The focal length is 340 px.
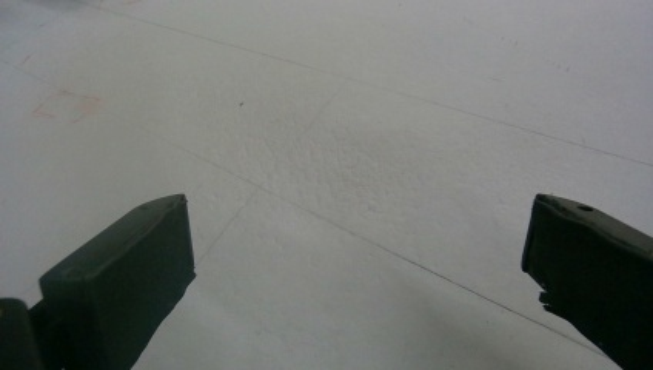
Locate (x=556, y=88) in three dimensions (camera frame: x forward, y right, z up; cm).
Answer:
(18.6, 12.9, 5.4)

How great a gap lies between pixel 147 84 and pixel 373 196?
184 millimetres

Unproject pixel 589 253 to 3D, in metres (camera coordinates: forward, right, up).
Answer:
(0.071, 0.057, -0.015)

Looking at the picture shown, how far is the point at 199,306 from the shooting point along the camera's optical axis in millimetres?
143

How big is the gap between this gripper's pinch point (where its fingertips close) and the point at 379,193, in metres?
0.053

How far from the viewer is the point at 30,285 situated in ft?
0.521

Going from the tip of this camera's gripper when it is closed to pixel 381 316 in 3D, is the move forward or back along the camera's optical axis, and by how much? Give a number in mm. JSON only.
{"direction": "forward", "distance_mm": 19}

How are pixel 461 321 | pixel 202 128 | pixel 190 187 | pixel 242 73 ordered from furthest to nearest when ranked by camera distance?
pixel 242 73 → pixel 202 128 → pixel 190 187 → pixel 461 321

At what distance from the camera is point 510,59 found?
203 mm

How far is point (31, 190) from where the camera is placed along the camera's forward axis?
19.3 cm

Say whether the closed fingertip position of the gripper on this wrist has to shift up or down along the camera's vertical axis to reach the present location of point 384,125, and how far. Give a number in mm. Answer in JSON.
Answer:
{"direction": "up", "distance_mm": 39}

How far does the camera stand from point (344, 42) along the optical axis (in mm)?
234

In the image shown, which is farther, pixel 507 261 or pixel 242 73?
pixel 242 73

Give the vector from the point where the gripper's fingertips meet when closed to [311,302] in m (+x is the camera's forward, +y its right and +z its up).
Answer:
(0.026, -0.015, -0.042)

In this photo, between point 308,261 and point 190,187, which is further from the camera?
point 190,187

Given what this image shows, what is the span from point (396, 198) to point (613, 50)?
0.543ft

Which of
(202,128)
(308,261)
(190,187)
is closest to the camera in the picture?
(308,261)

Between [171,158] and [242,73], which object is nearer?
[171,158]

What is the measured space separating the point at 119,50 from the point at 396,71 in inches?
8.70

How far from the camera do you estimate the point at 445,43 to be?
0.718 ft

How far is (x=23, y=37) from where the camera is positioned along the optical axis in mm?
297

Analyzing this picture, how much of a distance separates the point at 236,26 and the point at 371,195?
0.188 meters

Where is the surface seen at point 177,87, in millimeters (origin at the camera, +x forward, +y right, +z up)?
(230, -102, 67)

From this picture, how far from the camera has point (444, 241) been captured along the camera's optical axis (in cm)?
14.5

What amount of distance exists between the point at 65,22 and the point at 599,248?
1.355ft

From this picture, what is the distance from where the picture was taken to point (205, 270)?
0.499 ft

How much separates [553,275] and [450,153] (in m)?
0.097
